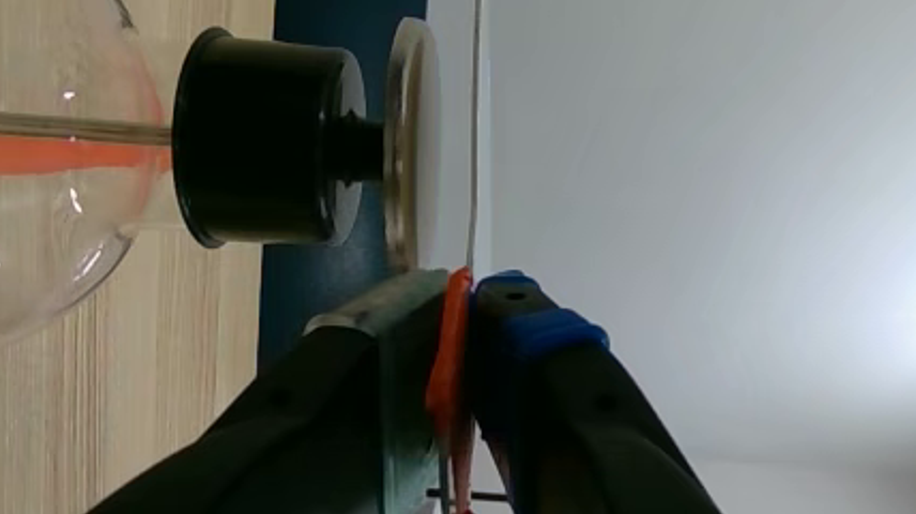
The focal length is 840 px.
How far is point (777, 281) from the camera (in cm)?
170.9
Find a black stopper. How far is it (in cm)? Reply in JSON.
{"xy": [279, 148], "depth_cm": 13.6}
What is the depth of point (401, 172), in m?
0.14
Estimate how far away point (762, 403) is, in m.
2.20
